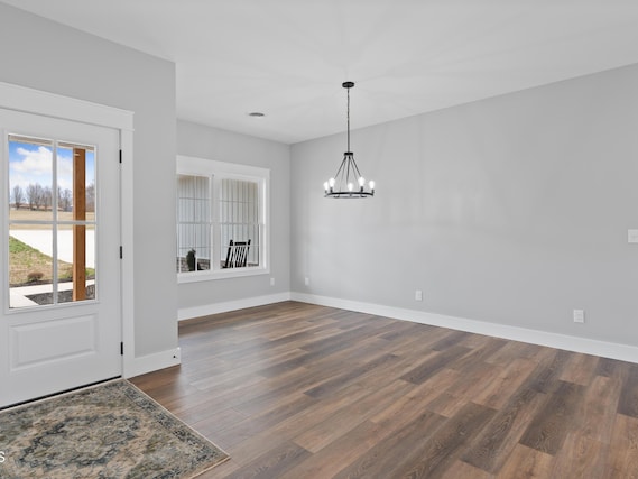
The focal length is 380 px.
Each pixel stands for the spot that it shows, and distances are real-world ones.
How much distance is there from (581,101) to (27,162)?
17.2 ft

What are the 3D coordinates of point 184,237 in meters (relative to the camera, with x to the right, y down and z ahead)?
(-2.06, -0.03, 5.66)

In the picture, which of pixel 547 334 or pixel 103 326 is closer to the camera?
pixel 103 326

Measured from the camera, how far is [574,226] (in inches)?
164

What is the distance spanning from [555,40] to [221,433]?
4.12 metres

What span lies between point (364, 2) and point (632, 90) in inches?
117

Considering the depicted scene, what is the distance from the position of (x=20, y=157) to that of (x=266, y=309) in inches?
162

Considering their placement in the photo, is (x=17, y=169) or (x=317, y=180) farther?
(x=317, y=180)

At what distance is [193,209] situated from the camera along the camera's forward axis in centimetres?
574

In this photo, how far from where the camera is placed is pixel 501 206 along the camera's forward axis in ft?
15.3

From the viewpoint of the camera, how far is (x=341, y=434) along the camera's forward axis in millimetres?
2411

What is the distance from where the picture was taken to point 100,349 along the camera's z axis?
10.3 feet

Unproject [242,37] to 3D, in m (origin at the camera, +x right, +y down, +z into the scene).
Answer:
(-0.66, -1.73, 3.20)

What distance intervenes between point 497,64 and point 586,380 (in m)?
3.05

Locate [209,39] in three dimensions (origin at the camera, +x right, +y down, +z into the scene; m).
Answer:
(-0.96, -1.74, 3.23)

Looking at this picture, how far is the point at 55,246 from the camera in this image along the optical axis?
2.90m

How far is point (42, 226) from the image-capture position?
2843 mm

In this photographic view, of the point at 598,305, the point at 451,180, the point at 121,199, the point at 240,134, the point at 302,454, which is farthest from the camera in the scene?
the point at 240,134

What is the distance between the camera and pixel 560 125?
13.9 ft

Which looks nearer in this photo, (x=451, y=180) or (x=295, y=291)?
(x=451, y=180)

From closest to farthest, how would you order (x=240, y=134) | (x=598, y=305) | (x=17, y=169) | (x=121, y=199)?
(x=17, y=169), (x=121, y=199), (x=598, y=305), (x=240, y=134)

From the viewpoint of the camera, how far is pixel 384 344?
170 inches

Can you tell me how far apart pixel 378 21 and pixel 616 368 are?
382 cm
